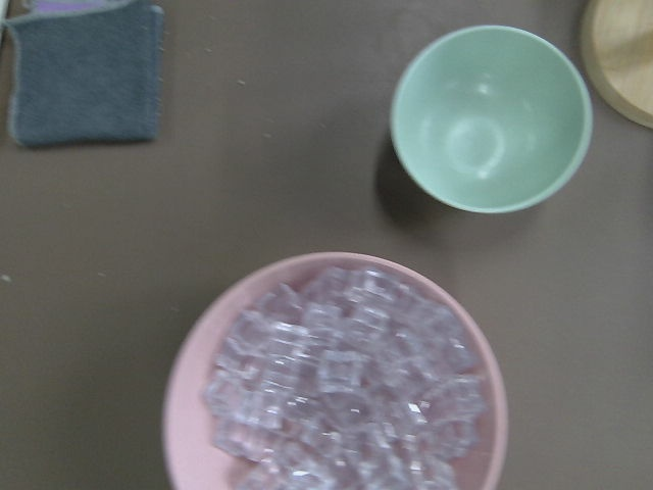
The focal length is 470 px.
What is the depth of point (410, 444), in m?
0.309
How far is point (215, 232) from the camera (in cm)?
39.0
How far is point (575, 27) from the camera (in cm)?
38.7
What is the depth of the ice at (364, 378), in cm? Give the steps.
Physical size ≈ 17.5 cm
Opposite edges: (211, 378), (482, 378)
Apparent size = 482 - 211 = 271 px
Depth = focal length · physical size / apparent size = 470 · 17.5 / 271 = 30.4 cm
